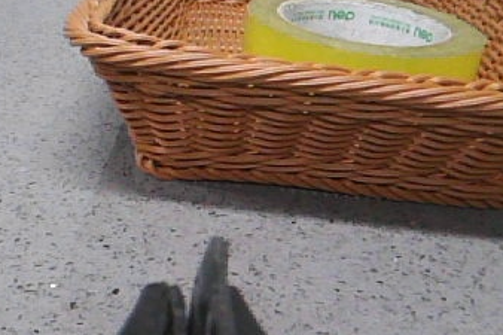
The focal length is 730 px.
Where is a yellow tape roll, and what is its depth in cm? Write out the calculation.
Location: (304, 39)
Opposite edges: (248, 16), (482, 49)
Apparent span = √((482 - 248)² + (49 - 16)²) = 236 px
True span ≈ 10.3 cm
Distance = focal length × true span / apparent span = 730 × 10.3 / 236 = 31.9 cm
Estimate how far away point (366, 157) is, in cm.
29.8
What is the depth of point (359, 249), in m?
0.285
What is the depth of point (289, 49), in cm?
31.3
